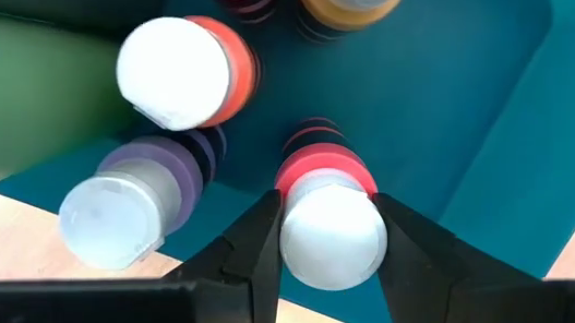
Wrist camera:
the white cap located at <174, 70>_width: 0.026 m.
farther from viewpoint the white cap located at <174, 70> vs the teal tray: The teal tray.
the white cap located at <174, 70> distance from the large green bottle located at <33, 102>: 0.041 m.
